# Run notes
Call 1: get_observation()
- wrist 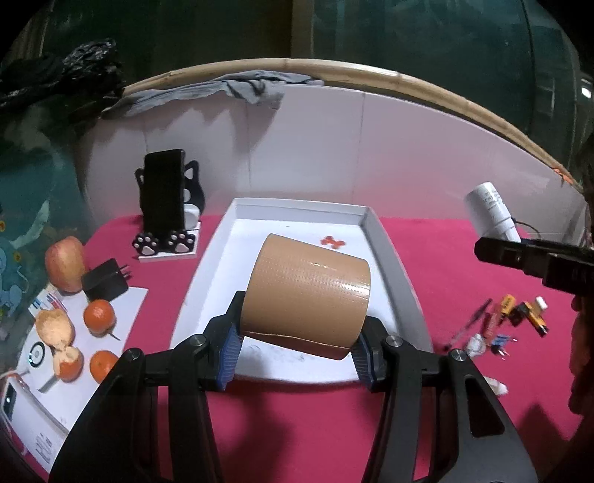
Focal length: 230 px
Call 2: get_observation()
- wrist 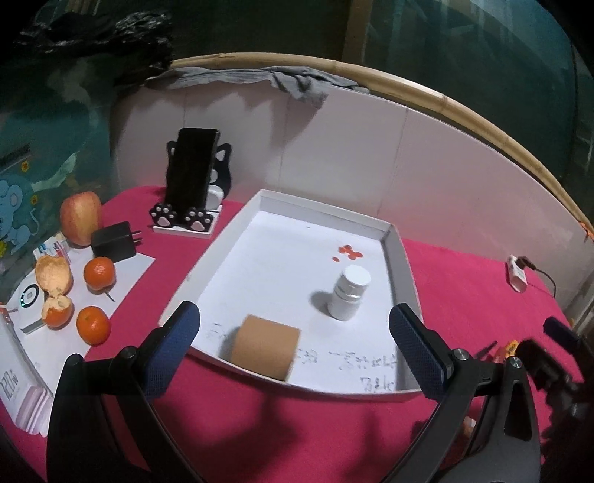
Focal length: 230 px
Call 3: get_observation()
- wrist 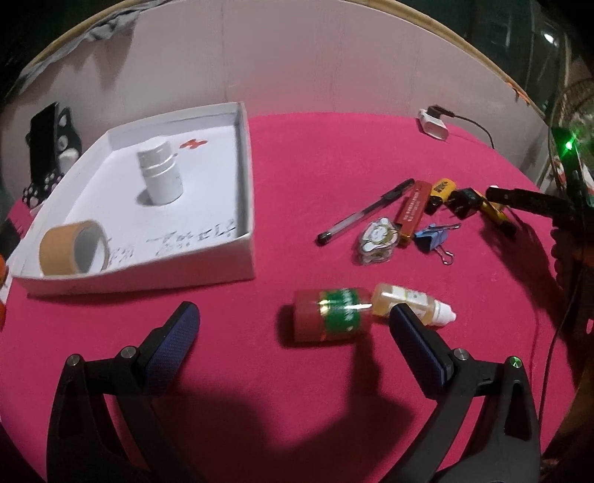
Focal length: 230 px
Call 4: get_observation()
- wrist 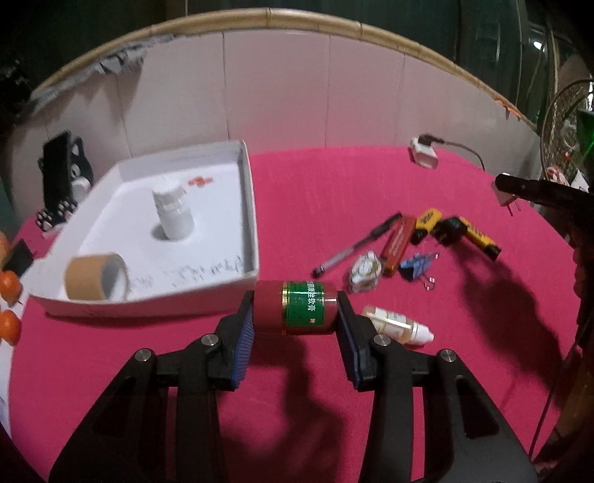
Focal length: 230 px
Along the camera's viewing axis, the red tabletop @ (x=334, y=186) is 32.4 centimeters out.
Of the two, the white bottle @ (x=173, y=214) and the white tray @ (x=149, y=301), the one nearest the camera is the white tray.
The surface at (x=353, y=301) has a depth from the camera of 18.3 centimeters.
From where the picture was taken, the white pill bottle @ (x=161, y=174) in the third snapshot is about 17.1 centimeters away.
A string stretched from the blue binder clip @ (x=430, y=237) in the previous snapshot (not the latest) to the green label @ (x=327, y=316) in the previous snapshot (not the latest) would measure 11.7 centimeters.
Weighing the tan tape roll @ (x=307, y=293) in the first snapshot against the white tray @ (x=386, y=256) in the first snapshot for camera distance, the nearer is the tan tape roll.
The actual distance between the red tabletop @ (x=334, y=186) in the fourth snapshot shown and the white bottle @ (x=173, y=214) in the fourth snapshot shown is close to 22.2 centimeters.
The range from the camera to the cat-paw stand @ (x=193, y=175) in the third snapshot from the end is 32.3 centimeters.
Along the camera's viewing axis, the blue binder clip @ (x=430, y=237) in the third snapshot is 16.3 centimeters out.
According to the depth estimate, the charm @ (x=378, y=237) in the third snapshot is 16.1 centimeters from the camera.
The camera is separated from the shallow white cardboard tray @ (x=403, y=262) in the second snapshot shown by 31.0 centimeters.
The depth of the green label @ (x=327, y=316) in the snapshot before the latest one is 10.8 centimeters.
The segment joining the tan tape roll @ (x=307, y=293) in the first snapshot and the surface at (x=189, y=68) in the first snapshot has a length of 42.8 centimeters.
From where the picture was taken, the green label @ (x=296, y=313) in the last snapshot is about 10.1 centimeters away.
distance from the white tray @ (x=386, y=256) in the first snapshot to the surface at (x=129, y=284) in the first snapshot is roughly 38.4 centimeters
